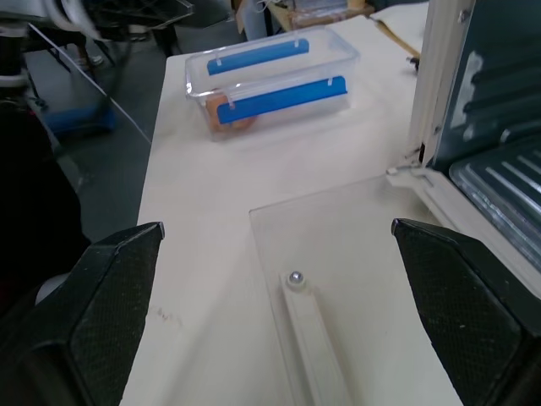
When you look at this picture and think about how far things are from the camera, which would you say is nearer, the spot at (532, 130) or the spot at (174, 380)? the spot at (174, 380)
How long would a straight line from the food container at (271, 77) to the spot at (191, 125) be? about 0.138m
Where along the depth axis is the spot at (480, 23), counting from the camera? about 0.198m
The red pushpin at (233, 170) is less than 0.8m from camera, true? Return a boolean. not visible
